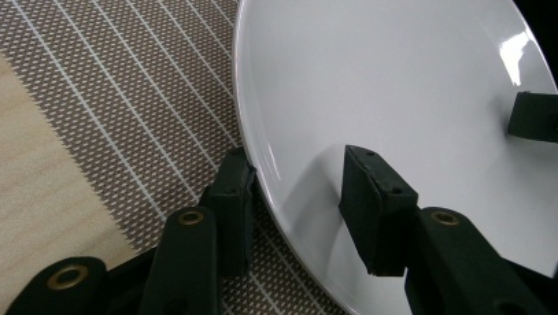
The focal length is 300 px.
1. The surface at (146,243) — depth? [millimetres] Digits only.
96
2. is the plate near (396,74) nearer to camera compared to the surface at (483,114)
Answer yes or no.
Yes.
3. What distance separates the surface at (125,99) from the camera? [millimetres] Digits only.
112
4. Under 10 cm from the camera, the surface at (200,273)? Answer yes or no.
Yes.
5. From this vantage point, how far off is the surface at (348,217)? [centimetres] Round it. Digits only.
9
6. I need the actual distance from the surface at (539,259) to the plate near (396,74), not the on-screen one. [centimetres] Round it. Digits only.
11
